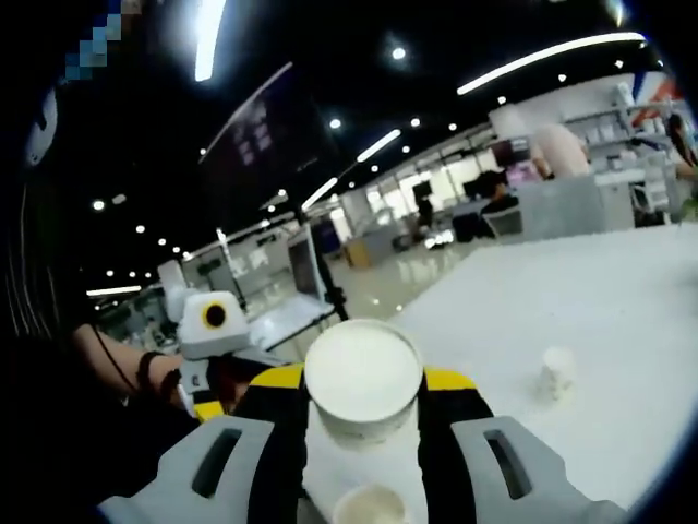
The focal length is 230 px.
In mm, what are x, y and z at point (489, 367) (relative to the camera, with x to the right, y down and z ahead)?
(253, 200, 375)

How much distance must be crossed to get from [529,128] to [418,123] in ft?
7.79

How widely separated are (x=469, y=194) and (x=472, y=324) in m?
4.86

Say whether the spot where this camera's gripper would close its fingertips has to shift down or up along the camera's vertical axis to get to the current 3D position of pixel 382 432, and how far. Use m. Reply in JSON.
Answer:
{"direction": "down", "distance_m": 0.020}

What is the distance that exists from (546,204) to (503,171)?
6.788 ft

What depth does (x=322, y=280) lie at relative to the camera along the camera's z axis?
82.3 centimetres

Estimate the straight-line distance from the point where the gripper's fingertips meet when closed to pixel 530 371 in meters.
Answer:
0.37

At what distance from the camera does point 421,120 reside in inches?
153.14

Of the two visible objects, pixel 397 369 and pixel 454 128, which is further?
pixel 454 128

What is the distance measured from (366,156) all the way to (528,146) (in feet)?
11.66

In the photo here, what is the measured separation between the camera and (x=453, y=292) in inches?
30.94

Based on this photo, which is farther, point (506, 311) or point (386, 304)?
point (386, 304)

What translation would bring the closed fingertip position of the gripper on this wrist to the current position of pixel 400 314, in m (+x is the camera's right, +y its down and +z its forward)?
(0.129, 0.116, 0.665)

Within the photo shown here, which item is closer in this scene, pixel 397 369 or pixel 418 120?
pixel 397 369

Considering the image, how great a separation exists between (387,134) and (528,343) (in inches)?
182.84

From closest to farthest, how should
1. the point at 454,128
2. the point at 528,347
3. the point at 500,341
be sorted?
the point at 528,347 → the point at 500,341 → the point at 454,128

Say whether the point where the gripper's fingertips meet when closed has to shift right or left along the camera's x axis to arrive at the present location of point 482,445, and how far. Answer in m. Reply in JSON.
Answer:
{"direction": "right", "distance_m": 0.023}

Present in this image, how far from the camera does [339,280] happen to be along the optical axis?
18.350 feet

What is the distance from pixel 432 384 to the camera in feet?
0.29

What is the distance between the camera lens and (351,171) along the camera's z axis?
5.45 meters

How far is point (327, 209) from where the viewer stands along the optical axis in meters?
5.71

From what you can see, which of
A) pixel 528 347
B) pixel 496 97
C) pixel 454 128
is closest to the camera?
pixel 528 347

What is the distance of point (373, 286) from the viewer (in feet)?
13.81

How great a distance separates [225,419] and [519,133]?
5.39 metres

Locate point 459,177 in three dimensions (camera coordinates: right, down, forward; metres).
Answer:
(2.418, -2.164, 5.007)

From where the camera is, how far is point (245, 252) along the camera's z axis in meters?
5.41

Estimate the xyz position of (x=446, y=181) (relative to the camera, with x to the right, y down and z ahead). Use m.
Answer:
(2.115, -2.074, 5.170)
